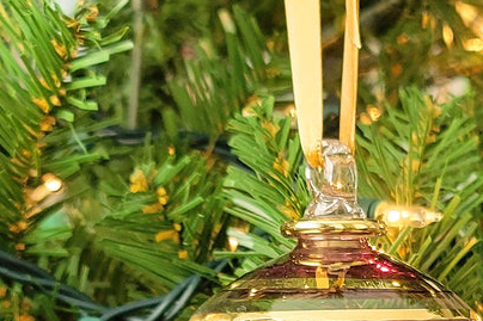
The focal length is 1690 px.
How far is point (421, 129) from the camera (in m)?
0.425
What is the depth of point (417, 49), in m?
0.503
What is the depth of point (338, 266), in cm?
35.4
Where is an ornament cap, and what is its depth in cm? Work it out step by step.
Position in the image: (334, 196)
Edge pixels: (332, 230), (334, 139)
Span in pixels = sqrt((334 - 332)^2 + (230 - 139)^2) = 91 px
Actual span ≈ 2.0 cm
Distance = focal length * actual span / span in pixels = 1690 * 2.0 / 91 = 37.1 cm
